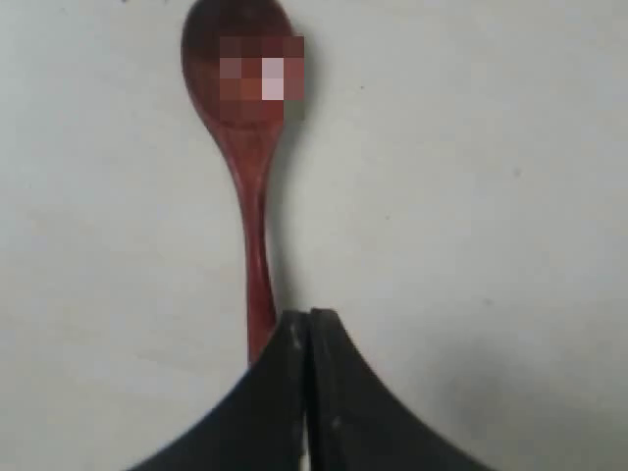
To center the gripper on the spoon, go left or right?
1: right 2: left
2
What's the depth to the spoon?
1: 0.166 m 2: 0.098 m 3: 0.279 m 4: 0.058 m
1
Please report the up or down distance, in the wrist camera image, between the gripper's pointing line and the spoon.
1: down 0.070 m 2: up 0.070 m
2
